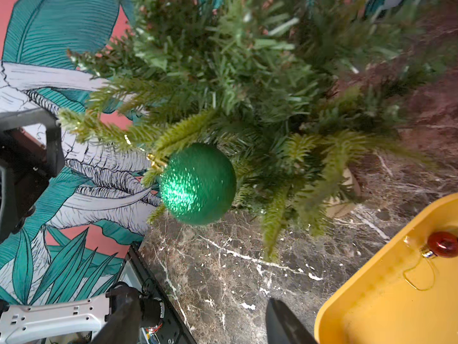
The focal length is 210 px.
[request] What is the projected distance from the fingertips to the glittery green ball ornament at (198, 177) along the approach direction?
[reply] 5.9 cm.
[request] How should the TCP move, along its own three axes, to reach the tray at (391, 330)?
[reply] 23.8 cm to the right / 17.3 cm down / 10.5 cm forward.
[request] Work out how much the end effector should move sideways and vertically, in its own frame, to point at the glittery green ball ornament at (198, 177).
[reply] 0.1 cm to the left / 3.6 cm up.
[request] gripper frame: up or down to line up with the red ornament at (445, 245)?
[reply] Down.
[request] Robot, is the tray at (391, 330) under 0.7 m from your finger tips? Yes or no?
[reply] Yes.
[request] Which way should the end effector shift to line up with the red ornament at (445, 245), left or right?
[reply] Right.
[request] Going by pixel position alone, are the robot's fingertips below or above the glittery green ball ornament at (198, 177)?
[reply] Below.
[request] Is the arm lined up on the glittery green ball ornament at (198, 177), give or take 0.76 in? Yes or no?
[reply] No.
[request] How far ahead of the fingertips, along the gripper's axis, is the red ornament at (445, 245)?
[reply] 13.1 cm.
